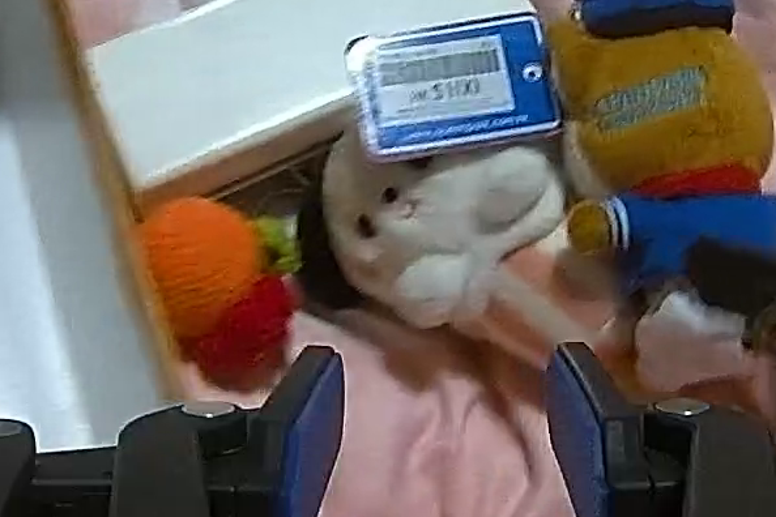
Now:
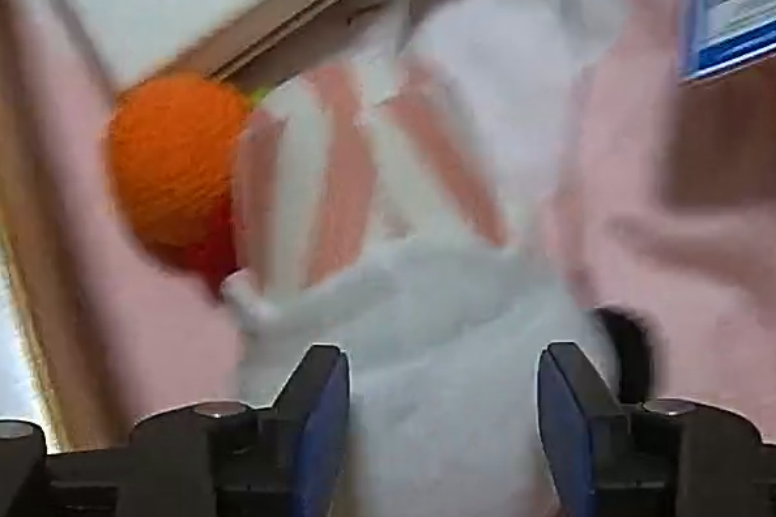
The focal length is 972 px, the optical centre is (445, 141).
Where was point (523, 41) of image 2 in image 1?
hidden
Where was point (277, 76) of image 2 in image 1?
[261, 212]
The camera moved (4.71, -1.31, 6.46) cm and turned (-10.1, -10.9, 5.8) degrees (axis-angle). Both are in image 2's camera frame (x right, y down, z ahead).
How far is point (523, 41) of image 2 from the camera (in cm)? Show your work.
In image 1: hidden, so can't triangulate
Estimated depth ≈ 28.0 cm
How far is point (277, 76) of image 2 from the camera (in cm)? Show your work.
In image 1: (261, 212)
Lens distortion: small
Corrected for the turn = (261, 212) rotated by (10.1, 10.9, -5.8) degrees = (447, 49)
Shift in x = 447 - 277 = 170 px
Pixels from centre = 447 - 445 = 2 px
Depth = (focal length × move right - pixels from centre × move ahead) / shift = (972 × 4.71 - 2 × 6.46) / 170 = (4578.12 - 12.92) / 170 = 4565.2 / 170 = 26.9 cm
